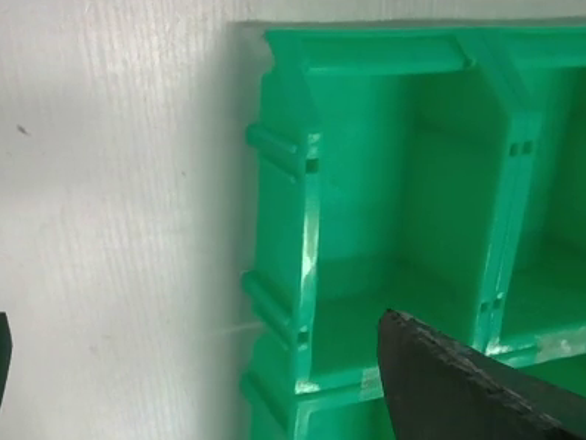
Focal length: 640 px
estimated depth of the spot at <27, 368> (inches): 13.5
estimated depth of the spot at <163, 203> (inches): 13.7
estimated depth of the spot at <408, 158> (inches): 15.9
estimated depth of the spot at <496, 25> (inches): 16.0
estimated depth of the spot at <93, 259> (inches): 13.4
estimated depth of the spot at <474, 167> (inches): 14.0
